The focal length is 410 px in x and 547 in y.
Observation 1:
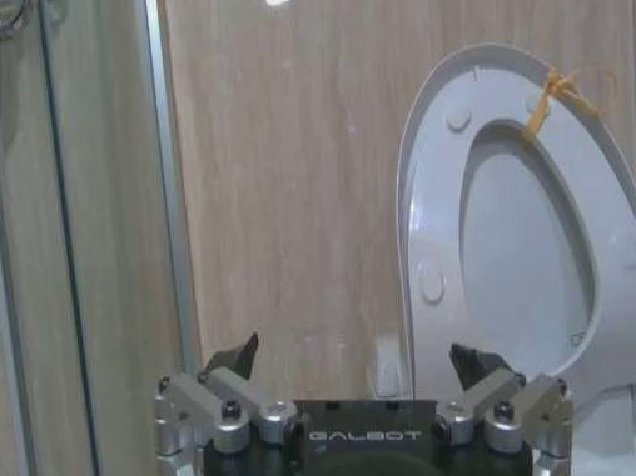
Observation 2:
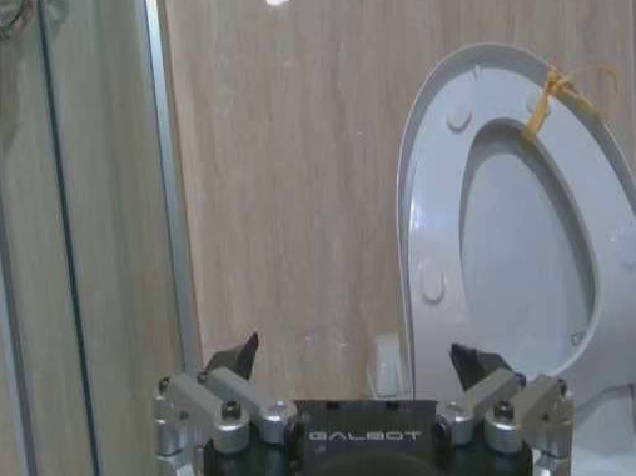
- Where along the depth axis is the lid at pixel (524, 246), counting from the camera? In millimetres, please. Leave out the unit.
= 632
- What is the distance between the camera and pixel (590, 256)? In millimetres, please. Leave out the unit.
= 572
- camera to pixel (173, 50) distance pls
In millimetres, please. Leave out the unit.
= 893
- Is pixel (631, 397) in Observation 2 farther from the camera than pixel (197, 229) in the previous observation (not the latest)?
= No.
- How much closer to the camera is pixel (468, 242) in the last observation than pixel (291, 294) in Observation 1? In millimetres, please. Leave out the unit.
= 284
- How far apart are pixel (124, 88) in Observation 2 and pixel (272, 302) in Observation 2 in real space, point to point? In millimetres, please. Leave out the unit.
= 454
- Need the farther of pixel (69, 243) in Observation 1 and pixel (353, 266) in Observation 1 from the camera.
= pixel (353, 266) in Observation 1
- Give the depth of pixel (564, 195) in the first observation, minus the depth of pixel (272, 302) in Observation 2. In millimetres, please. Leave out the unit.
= -314
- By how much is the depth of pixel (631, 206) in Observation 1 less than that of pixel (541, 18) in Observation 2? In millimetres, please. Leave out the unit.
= 305
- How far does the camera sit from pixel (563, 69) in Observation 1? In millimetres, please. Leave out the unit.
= 884
